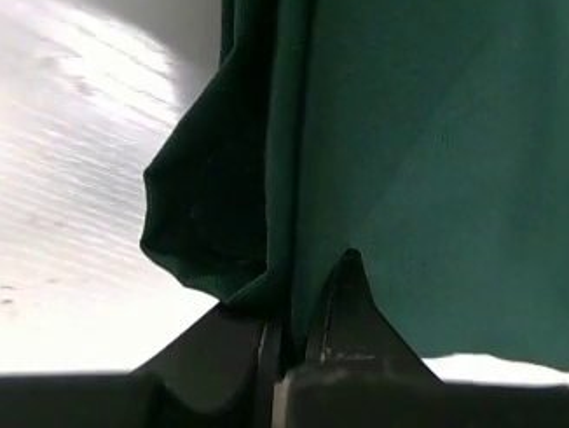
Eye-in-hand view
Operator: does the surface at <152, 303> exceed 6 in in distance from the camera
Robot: Yes.
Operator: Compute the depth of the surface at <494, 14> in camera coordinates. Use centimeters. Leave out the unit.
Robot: 16.0
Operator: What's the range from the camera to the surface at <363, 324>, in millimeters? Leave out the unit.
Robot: 99
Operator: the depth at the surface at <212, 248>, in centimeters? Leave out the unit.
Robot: 15.3
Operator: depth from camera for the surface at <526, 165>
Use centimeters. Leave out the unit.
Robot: 20.2
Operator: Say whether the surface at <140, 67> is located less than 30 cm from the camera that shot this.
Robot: Yes.
